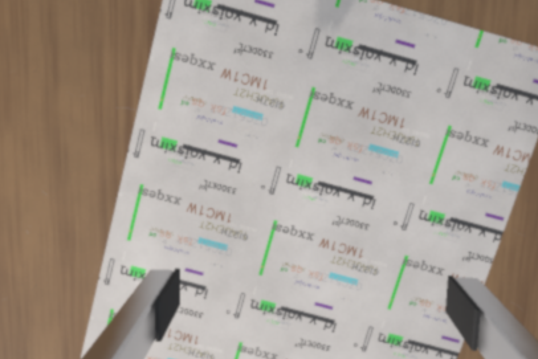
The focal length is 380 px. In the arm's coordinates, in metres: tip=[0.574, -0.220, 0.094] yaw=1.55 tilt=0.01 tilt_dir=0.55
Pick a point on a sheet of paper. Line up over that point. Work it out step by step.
Sheet of paper: pixel (314, 179)
Spot straight below the gripper: (306, 229)
Offset right in the picture ~ 0.003 m
Offset up in the picture ~ 0.028 m
Picture right, in the arm's axes = (cos(yaw), sin(yaw)) = (cos(1.55), sin(1.55)) = (0.021, 1.000)
Picture up, in the arm's axes = (-sin(yaw), cos(yaw)) = (-1.000, 0.021)
Move = offset right * picture right + offset up * picture up = 0.003 * (0.021, 1.000) + 0.028 * (-1.000, 0.021) = (-0.028, 0.004) m
Goal = tip + move = (0.574, -0.220) + (-0.028, 0.004) = (0.546, -0.216) m
Distance to move = sqrt((-0.028)**2 + 0.004**2) = 0.028 m
Lined up already (within 0.02 m)? 0.028 >= 0.02, so no
